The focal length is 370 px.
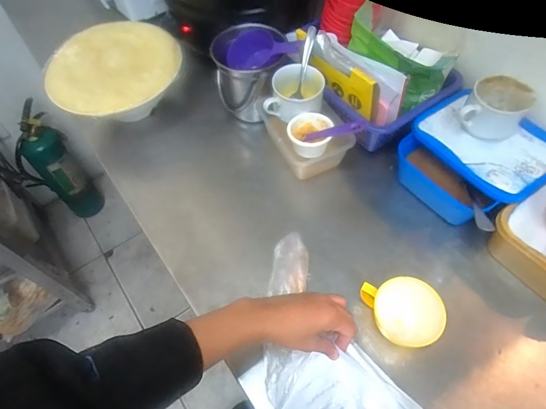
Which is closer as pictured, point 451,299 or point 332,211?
point 451,299

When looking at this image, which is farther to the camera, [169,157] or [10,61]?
[10,61]

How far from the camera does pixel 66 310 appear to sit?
1318 mm

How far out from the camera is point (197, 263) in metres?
0.581

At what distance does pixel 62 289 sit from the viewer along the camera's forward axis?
116.5 cm

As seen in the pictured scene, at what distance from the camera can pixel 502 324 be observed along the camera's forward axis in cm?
51.2

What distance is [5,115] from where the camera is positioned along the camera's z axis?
4.170 feet

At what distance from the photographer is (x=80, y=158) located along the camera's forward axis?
56.02 inches

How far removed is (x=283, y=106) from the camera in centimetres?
59.9

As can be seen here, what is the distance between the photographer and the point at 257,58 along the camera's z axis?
0.711 metres

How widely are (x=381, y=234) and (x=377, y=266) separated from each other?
0.055 metres

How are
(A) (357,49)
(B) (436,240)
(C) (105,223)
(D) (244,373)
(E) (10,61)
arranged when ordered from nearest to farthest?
(D) (244,373) < (B) (436,240) < (A) (357,49) < (E) (10,61) < (C) (105,223)

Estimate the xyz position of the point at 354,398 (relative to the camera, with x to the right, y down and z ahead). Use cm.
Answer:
(9.3, 22.1, 42.3)

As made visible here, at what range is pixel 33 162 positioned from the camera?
4.157 feet

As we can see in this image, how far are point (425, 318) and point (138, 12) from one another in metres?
0.879

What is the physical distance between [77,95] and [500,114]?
0.677 meters

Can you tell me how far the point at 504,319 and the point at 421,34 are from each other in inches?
20.77

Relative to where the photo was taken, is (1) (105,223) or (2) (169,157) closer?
(2) (169,157)

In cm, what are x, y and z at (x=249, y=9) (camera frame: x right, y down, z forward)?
(-4.3, -35.7, 68.1)

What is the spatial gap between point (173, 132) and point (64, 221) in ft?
3.513

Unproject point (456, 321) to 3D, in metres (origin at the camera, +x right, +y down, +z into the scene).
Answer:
(0.255, 0.164, 0.518)

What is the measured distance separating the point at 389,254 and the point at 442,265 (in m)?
0.081

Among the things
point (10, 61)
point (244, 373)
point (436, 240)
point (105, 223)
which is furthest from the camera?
point (105, 223)
